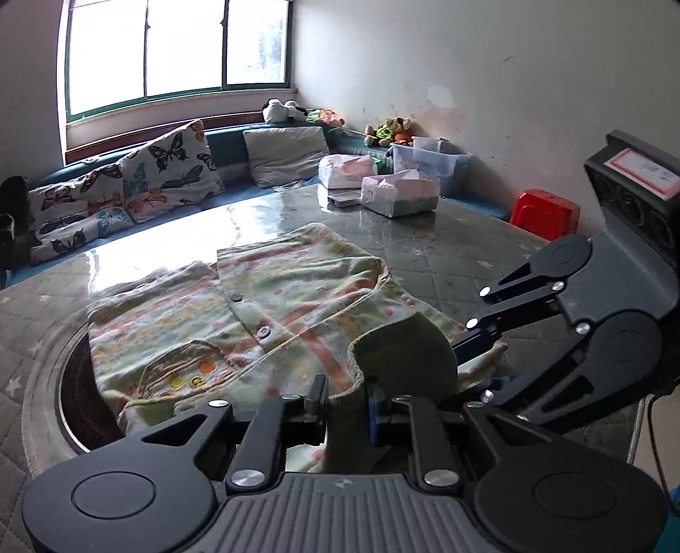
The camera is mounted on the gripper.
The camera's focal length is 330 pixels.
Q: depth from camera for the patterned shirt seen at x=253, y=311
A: 31.0 cm from the camera.
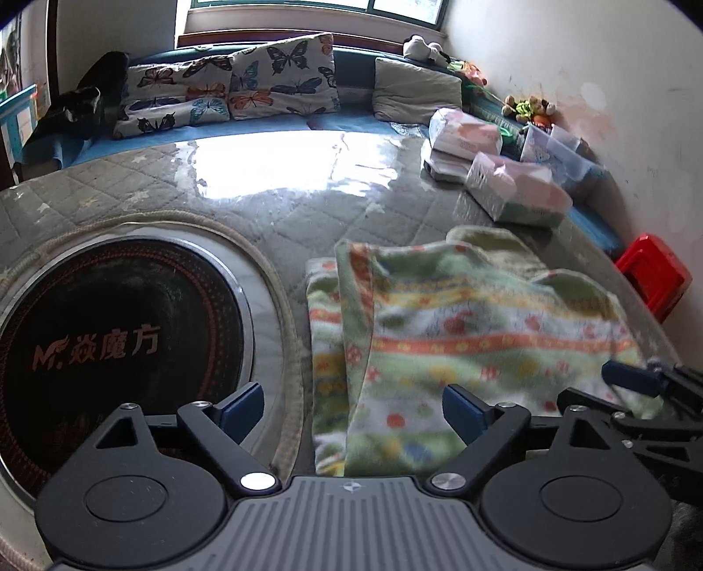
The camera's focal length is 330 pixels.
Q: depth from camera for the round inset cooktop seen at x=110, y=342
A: 17.7 cm from the camera.
